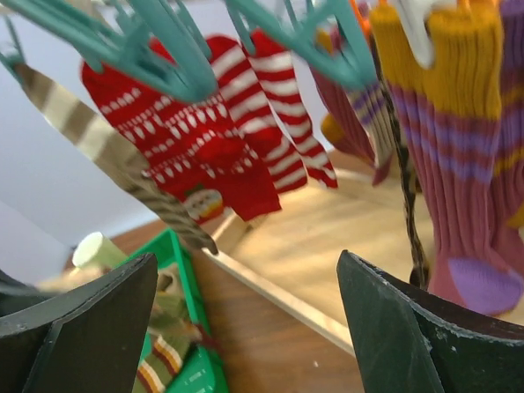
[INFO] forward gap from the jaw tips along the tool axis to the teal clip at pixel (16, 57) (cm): 23.3
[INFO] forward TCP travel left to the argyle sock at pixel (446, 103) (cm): 5.7
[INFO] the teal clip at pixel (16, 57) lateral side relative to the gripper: left
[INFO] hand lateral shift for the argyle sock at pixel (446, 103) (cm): right by 9.1
